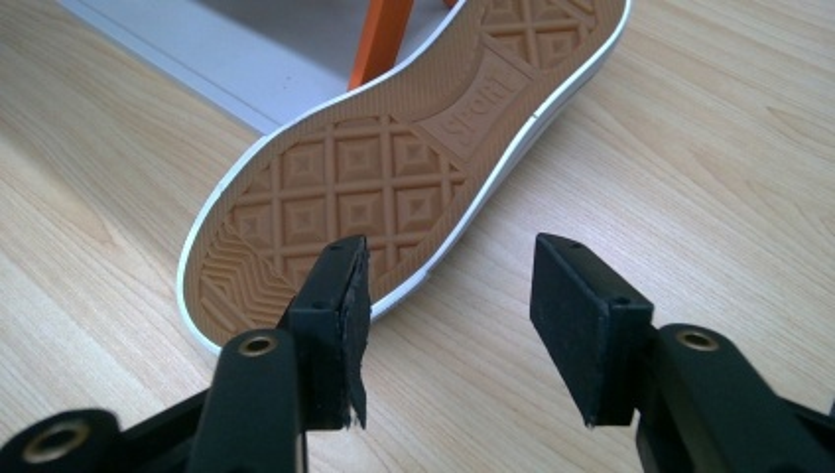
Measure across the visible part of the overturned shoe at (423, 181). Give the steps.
True size ≈ 7.7 cm
Endpoints: (348, 93), (464, 229)
Size in the image = sqrt((464 - 348)^2 + (229 - 93)^2) = 179 px
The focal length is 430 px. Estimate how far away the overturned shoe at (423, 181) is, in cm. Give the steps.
Distance from the camera = focal length * true size / size in the image = 430 * 7.7 / 179 = 18.5 cm
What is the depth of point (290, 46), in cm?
26.5
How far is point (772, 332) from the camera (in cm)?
20.6
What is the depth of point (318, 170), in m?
0.183
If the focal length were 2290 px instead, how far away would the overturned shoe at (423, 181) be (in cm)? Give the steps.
Distance from the camera = focal length * true size / size in the image = 2290 * 7.7 / 179 = 98.5 cm
